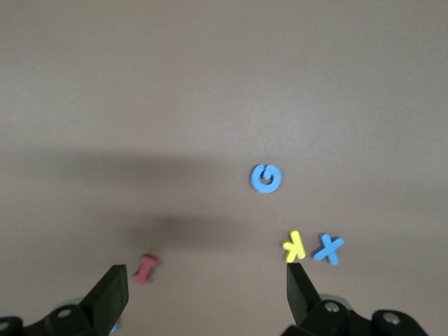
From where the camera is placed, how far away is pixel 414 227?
0.308 meters

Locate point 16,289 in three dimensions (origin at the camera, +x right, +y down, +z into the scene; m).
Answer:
(-0.235, 0.136, 0.302)

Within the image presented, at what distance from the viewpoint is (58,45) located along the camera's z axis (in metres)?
0.282

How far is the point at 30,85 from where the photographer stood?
28.4 centimetres

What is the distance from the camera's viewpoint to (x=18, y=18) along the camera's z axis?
279 millimetres

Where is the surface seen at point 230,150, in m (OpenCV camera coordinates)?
(0.005, -0.021, 0.295)

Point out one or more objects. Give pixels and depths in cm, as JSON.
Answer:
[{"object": "red letter", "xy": [146, 268], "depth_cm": 29.6}]

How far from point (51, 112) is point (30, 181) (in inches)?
3.09

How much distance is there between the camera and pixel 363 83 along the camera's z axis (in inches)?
11.55

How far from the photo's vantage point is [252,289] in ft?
1.013

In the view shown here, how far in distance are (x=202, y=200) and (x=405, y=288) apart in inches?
10.20

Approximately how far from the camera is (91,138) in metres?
0.290

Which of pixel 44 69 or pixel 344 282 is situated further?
pixel 344 282

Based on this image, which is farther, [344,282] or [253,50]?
[344,282]

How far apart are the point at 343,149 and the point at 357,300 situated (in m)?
0.179

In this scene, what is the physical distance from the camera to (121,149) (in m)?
0.292

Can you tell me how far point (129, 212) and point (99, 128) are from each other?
0.316 ft
